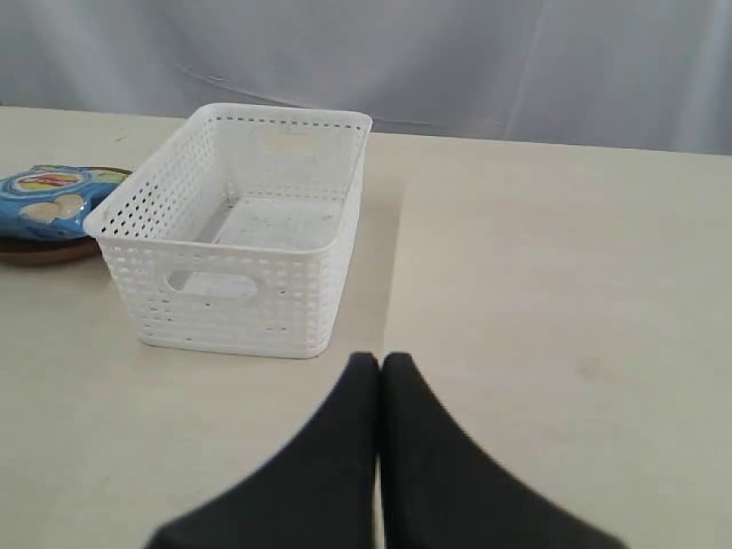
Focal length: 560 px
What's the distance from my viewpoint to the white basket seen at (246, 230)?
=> 19.1 in.
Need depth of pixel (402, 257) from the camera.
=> 18.3 in.
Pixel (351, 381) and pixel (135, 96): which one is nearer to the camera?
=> Pixel (351, 381).
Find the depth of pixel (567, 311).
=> 16.3 in.
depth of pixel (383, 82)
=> 40.0 in.
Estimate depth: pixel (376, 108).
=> 41.0 in.
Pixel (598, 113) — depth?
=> 39.2 in.
